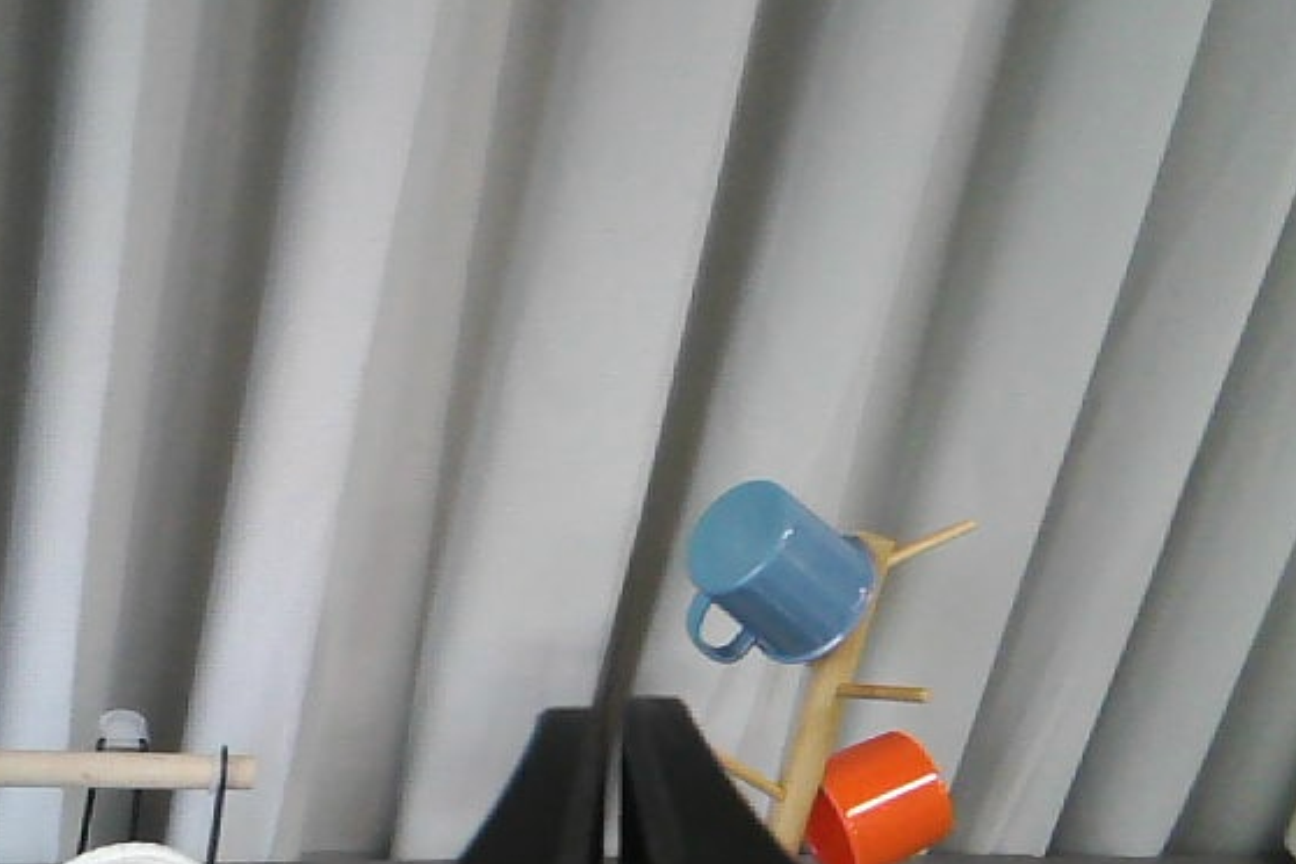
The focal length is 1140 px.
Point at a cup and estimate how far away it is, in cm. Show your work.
Position in the image: (793, 579)
Edges: (690, 572), (876, 572)
Apparent size = 876 − 690 = 186 px
Actual size ≈ 9.3 cm
Distance from the camera = focal length × actual size ÷ apparent size = 1140 × 9.3 ÷ 186 = 57.0 cm
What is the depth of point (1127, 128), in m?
0.700
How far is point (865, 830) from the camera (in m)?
0.600
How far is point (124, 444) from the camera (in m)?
0.564
